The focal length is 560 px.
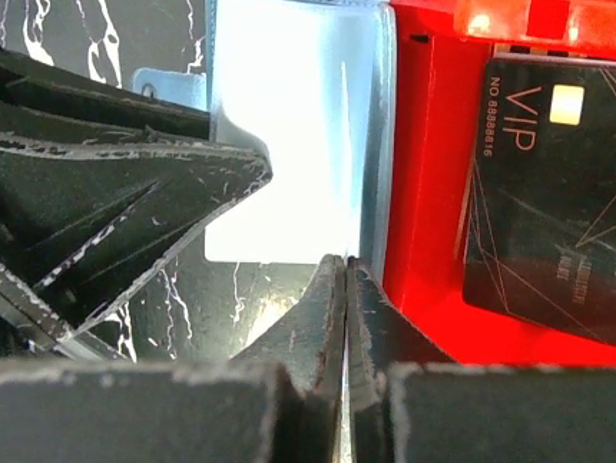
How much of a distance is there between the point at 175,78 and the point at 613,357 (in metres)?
0.210

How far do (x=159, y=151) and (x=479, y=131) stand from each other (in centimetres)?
9.7

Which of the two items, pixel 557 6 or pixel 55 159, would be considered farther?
pixel 55 159

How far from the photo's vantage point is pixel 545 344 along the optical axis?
17.9 centimetres

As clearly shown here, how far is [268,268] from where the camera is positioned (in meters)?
0.270

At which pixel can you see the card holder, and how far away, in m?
(284, 125), 0.183 m

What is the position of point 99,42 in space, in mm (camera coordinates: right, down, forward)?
(-105, -95, 285)

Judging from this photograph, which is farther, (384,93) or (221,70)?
(221,70)

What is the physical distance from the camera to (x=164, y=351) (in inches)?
13.56

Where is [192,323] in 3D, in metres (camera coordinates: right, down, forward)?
(-0.063, 0.050, 0.320)

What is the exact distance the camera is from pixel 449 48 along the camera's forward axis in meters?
0.146

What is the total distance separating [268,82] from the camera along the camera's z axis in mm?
183

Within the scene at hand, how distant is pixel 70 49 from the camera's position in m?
0.300

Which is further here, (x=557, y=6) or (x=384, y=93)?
(x=384, y=93)

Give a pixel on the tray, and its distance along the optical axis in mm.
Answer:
(427, 168), 155 mm

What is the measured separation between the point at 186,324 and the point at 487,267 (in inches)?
7.50

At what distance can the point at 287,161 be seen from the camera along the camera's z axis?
0.614 feet

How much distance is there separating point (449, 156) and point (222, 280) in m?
0.161

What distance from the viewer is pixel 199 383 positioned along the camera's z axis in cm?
3.5
